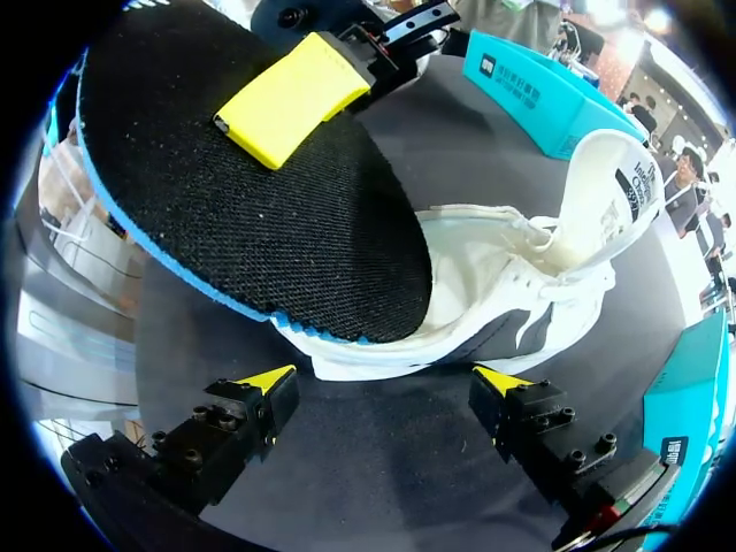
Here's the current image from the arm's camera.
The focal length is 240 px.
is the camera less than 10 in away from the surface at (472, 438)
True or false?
True.
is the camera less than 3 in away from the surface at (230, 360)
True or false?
False.
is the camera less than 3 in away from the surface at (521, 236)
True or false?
False.
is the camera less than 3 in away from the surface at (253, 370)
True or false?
False.
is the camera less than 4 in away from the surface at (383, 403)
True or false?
False.
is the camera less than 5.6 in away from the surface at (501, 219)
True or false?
True.
